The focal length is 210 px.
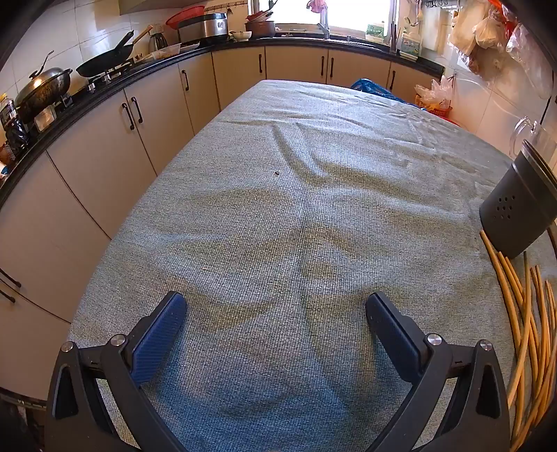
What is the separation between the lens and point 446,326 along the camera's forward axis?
0.095 meters

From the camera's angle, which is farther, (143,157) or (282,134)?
(143,157)

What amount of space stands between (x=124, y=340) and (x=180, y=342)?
0.129 feet

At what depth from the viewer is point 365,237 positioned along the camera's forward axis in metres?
0.137

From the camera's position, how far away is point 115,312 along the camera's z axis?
101 millimetres

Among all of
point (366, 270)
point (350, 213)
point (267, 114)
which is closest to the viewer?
point (366, 270)

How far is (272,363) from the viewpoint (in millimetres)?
92

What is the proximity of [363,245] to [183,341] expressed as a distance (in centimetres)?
12.4

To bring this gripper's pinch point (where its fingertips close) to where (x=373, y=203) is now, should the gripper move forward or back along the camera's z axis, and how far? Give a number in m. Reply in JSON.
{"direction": "forward", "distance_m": 0.025}

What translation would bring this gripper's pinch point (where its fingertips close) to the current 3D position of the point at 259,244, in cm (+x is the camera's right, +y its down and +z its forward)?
(-1.0, -2.7, 0.3)

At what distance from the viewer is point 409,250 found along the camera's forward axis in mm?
130

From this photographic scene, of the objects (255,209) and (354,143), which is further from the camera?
(354,143)

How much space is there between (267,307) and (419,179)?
0.190m

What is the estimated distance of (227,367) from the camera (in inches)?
3.53

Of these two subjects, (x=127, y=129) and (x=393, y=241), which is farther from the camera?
(x=127, y=129)

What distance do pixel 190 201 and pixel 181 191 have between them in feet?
0.054

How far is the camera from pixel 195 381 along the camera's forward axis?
0.084 metres

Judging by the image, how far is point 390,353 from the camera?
0.248 ft

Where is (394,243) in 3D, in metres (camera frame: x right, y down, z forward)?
(0.082, 0.009, 0.133)

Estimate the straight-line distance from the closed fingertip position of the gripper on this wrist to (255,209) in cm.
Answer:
5.6

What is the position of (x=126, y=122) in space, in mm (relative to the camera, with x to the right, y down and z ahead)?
(-589, -428, 607)

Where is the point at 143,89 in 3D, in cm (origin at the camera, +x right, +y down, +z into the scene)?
(-55.9, -59.7, 61.5)

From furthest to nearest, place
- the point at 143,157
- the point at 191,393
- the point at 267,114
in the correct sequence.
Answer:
the point at 143,157 > the point at 267,114 > the point at 191,393

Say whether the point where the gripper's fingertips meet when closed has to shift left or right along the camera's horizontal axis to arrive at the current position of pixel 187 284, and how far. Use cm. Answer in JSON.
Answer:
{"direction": "left", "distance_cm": 5.3}

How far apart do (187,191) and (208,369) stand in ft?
0.438

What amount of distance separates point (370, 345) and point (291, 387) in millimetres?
47

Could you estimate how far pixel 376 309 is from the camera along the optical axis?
9.6 cm
